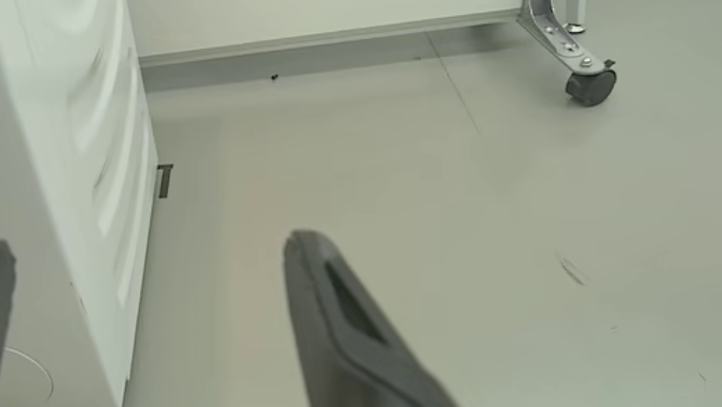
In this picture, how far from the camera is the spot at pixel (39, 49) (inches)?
17.3 inches
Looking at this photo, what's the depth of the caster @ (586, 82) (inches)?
41.6 inches
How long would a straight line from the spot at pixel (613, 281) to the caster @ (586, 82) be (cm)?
35.2 centimetres
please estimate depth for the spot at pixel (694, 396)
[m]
0.697 metres
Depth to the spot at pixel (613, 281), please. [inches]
31.8 inches
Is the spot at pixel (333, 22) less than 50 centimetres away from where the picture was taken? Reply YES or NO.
NO
